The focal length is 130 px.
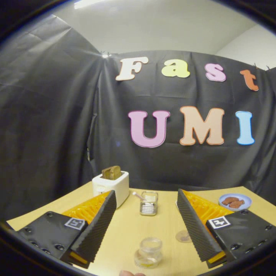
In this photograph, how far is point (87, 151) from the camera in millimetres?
925

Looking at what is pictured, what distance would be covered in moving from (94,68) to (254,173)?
5.815ft

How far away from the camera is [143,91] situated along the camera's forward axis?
91.6 centimetres

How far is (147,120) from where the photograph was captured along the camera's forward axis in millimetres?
889

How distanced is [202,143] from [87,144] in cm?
85.5

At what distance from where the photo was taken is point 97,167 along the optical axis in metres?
0.935

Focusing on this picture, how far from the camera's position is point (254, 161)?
2.252 ft

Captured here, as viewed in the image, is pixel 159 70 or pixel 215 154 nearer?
pixel 215 154

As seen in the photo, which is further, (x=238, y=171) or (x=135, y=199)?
(x=238, y=171)

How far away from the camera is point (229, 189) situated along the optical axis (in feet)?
1.948

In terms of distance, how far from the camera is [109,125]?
94.8cm

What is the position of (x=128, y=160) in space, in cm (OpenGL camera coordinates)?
(-6.7, -18.2, -89.6)

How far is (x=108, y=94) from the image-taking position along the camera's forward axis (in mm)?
964

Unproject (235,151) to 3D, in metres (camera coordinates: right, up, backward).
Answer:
(0.729, -0.108, -0.735)

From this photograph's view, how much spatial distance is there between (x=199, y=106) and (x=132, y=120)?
1.688 feet

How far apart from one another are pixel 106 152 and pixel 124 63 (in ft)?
3.048

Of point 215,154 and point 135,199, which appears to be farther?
point 215,154
